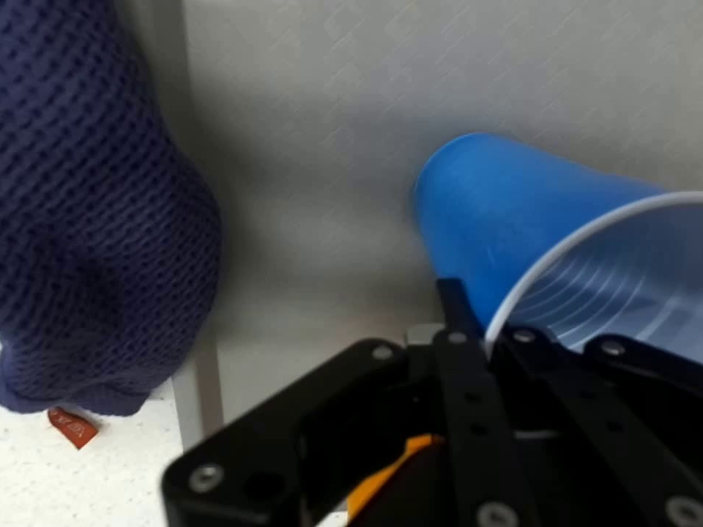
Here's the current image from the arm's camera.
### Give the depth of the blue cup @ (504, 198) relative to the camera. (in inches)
6.3 inches

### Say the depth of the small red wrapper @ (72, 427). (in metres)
0.279 metres

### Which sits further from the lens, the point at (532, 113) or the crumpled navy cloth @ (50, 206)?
the point at (532, 113)

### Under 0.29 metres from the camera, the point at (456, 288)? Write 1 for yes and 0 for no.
1

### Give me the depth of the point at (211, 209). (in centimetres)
19.8 centimetres

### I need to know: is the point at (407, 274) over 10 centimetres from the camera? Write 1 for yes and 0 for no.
1

